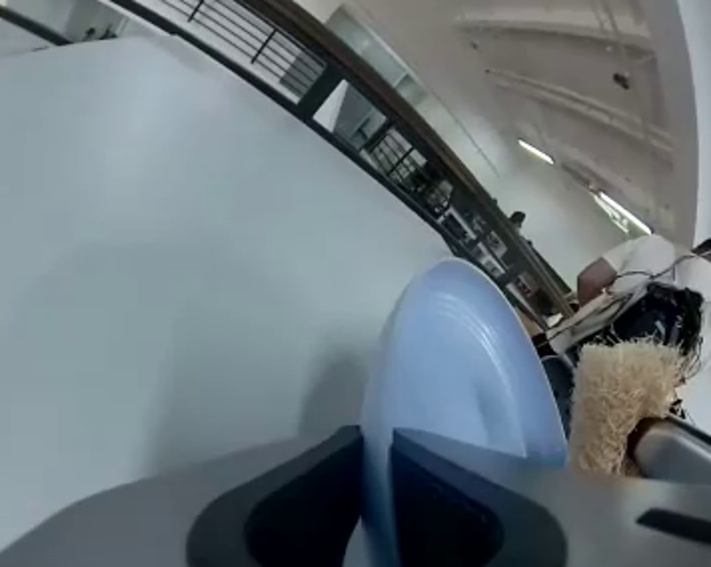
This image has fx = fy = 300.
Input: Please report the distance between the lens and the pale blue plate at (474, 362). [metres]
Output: 0.191 metres, roughly.
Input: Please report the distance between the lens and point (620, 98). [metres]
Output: 2.897 metres, roughly.
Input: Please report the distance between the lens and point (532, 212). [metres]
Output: 5.552 metres, roughly.
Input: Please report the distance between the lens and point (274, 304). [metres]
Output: 0.250 metres, roughly.
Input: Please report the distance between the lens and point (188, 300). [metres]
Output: 0.190 metres, roughly.
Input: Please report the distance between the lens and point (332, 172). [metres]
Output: 0.623 metres, roughly.
